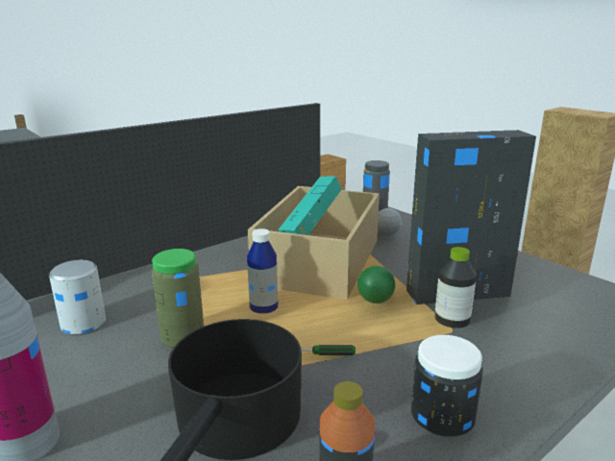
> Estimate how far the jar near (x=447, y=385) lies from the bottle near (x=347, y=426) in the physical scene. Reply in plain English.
Around 6.3 inches, point to point.
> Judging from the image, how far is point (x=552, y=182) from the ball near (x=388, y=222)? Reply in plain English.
48.4 inches
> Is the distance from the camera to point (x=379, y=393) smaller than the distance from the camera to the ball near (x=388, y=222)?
yes
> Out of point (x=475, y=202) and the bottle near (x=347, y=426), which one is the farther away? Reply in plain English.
Probably point (x=475, y=202).
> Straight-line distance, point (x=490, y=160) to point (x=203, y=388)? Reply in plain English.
It's about 23.3 inches.
